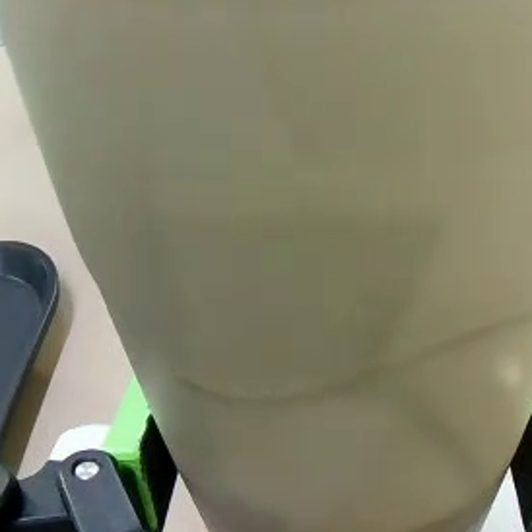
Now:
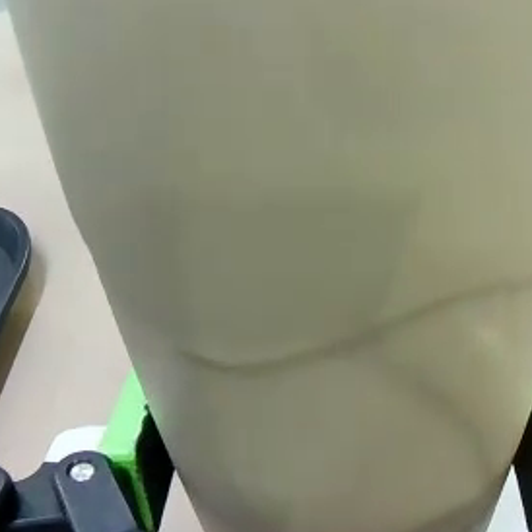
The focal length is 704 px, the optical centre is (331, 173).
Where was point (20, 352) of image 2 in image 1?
[52, 385]
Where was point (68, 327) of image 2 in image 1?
[99, 360]
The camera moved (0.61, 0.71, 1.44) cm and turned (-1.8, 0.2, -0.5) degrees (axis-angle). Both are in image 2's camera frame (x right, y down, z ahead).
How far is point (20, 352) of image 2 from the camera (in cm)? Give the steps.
Match in image 1: (52, 385)
Lens distortion: too large to triangulate
Depth by eye ≈ 25.1 cm
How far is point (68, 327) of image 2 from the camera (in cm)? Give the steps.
Match in image 1: (99, 360)
Lens distortion: too large to triangulate
Depth by eye ≈ 26.0 cm
